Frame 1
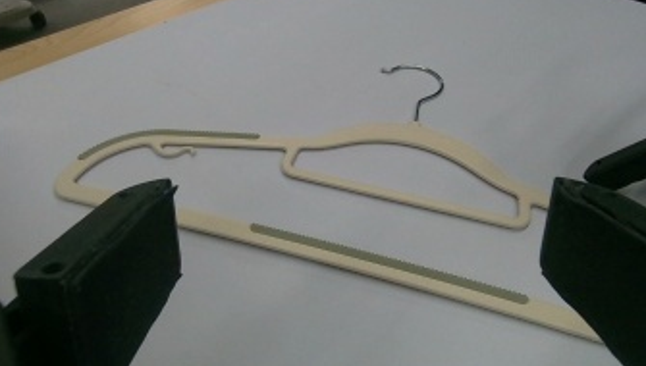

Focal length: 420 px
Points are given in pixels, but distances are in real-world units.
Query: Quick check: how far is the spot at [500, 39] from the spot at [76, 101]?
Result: 36.8 cm
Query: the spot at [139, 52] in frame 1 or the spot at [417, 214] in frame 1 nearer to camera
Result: The spot at [417, 214] in frame 1
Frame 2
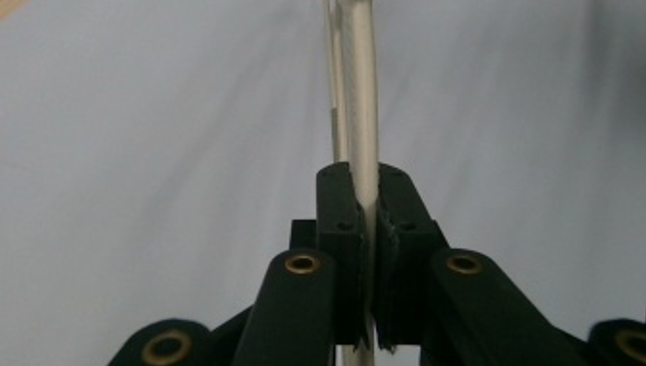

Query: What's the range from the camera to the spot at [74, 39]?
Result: 32.7 cm
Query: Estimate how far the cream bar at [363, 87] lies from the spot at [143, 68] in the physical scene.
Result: 26.8 cm
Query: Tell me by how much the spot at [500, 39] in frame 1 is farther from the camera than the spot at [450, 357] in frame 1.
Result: 19.0 cm
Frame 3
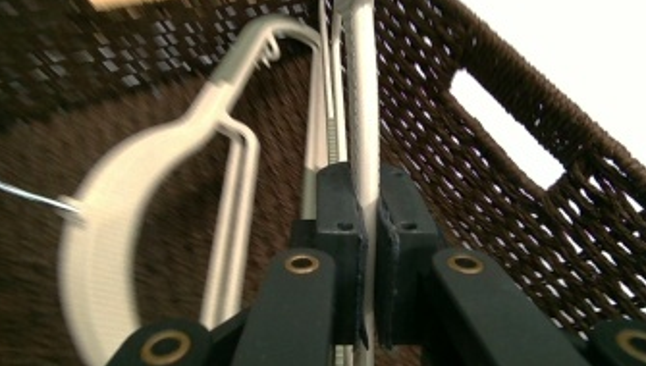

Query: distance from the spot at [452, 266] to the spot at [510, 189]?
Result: 17.5 cm
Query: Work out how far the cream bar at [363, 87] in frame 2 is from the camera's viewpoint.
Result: 9.2 cm
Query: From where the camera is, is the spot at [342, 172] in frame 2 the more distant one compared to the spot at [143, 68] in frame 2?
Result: No
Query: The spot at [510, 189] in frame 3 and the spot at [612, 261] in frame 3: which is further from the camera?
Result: The spot at [510, 189] in frame 3
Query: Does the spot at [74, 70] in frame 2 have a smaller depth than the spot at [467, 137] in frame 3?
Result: No
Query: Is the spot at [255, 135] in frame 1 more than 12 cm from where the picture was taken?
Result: Yes
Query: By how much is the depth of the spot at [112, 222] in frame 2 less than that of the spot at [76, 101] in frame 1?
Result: 6.9 cm
